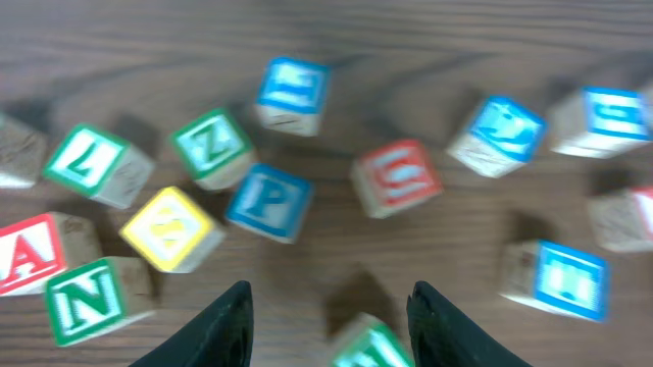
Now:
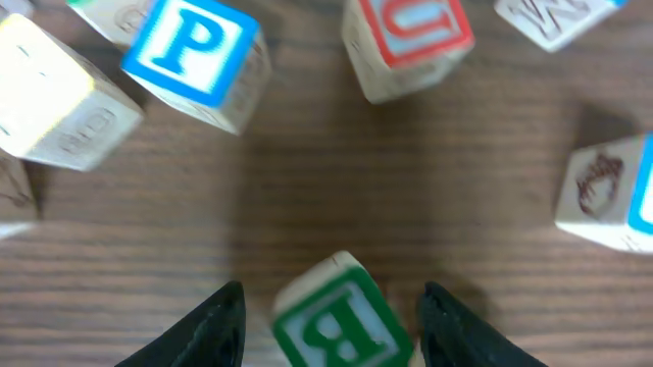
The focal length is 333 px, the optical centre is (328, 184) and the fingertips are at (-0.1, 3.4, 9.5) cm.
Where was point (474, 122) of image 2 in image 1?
[444, 228]
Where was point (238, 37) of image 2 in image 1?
[297, 194]
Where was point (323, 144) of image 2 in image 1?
[346, 248]
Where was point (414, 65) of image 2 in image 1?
[402, 204]
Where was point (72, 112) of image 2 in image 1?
[197, 243]
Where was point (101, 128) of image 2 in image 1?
[202, 247]
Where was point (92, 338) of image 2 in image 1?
out of view
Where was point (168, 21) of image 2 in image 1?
[254, 187]
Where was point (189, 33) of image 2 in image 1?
[267, 192]
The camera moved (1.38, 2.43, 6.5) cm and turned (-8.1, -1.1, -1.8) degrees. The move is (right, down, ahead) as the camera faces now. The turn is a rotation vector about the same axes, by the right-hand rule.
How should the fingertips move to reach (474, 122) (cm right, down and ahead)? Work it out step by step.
Match in image 1: (444, 228)
Lens distortion: small
Without the rotation = (444, 228) rotated by (8.1, 1.1, 1.8) degrees = (449, 185)
Shift in y = 185 - 122 = 63 px
Pixels from centre = 185 - 184 = 1 px
Depth = (focal length · move down - pixels from centre · move ahead) / shift = (333 · 2.43 - 1 · 6.5) / 63 = (809.19 - 6.5) / 63 = 802.69 / 63 = 12.7 cm
Right of the camera = (x - centre x) · depth / focal length = (474 - 328) · 12.7 / 333 = 5.6 cm
Down from the camera = (y - centre y) · depth / focal length = (122 - 184) · 12.7 / 333 = -2.4 cm
Offset = (right, down, depth) - fingertips = (5.6, -2.4, 12.7) - (-0.1, 3.4, 9.5) = (5.7, -5.8, 3.2) cm
Between the fingers? no
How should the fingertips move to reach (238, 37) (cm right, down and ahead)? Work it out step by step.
Match in image 1: (297, 194)
Lens distortion: small
Without the rotation = (297, 194) rotated by (8.1, 1.1, 1.8) degrees = (304, 146)
Shift in y = 146 - 37 = 109 px
Pixels from centre = 146 - 184 = -38 px
Depth = (focal length · move down - pixels from centre · move ahead) / shift = (333 · 2.43 - (-38) · 6.5) / 109 = (809.19 - (-247)) / 109 = 1056.19 / 109 = 9.7 cm
Right of the camera = (x - centre x) · depth / focal length = (238 - 328) · 9.7 / 333 = -2.6 cm
Down from the camera = (y - centre y) · depth / focal length = (37 - 184) · 9.7 / 333 = -4.3 cm
Offset = (right, down, depth) - fingertips = (-2.6, -4.3, 9.7) - (-0.1, 3.4, 9.5) = (-2.5, -7.7, 0.2) cm
Between the fingers? no
